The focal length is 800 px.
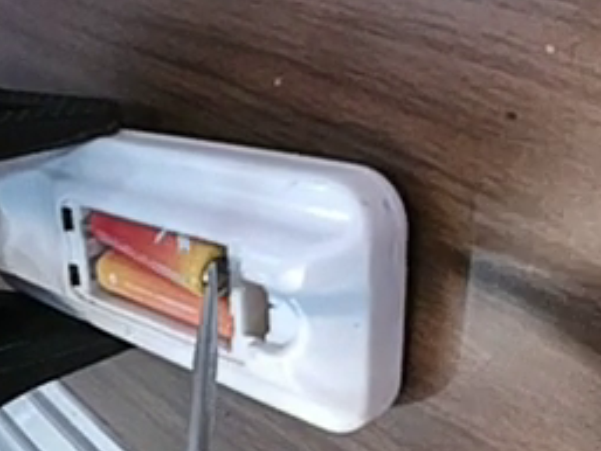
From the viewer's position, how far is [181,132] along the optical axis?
0.18 metres

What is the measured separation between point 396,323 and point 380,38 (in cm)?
4.9

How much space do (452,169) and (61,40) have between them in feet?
0.41

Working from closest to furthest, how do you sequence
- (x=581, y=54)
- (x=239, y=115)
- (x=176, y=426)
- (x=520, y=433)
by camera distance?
(x=581, y=54)
(x=520, y=433)
(x=239, y=115)
(x=176, y=426)

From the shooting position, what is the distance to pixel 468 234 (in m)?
0.13

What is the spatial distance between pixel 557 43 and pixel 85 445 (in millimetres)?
205

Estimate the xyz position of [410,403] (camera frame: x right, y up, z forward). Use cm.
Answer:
(2.1, -3.3, 14.6)

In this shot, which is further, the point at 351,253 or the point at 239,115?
the point at 239,115

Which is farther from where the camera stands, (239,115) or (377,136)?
(239,115)

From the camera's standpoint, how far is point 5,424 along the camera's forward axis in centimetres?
30.0

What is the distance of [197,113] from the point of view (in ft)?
0.56

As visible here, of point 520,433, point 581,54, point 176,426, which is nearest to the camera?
point 581,54

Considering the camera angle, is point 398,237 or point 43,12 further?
point 43,12

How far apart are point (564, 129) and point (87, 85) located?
0.430 ft

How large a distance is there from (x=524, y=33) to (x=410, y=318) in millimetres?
55

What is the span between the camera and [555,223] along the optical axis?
118 millimetres

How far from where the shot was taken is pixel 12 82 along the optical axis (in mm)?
232

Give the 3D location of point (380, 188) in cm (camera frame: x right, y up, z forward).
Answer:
(1.3, 0.6, 13.3)

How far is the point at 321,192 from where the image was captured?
5.19 inches

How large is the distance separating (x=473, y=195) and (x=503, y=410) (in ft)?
0.12

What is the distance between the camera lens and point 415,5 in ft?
0.42

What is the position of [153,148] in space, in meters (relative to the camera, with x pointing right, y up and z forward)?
(-0.030, 0.016, 0.158)

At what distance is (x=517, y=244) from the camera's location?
123 mm
